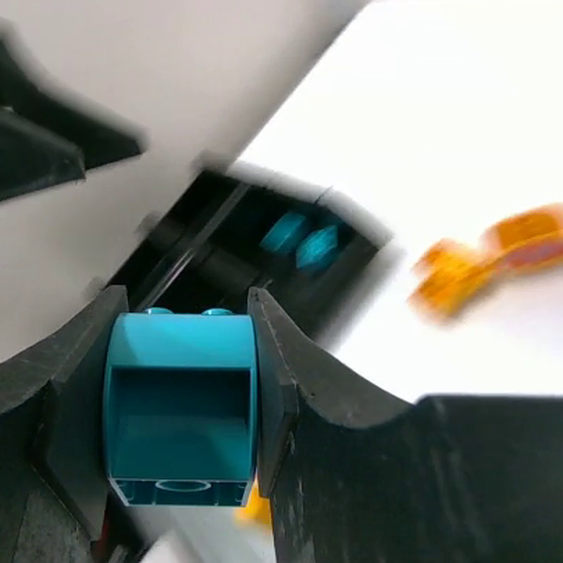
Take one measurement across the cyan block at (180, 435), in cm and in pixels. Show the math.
Actual span ≈ 4.2 cm
Edges: (180, 314), (180, 505)
Span in pixels = 505 - 314 = 191 px
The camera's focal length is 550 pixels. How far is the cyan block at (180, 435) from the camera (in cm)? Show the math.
Distance = focal length × actual span / span in pixels = 550 × 4.2 / 191 = 12.1 cm
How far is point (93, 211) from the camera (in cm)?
81.9
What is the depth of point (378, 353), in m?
0.499
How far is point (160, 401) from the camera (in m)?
0.112
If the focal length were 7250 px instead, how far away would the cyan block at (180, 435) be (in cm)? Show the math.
Distance = focal length × actual span / span in pixels = 7250 × 4.2 / 191 = 159.4 cm
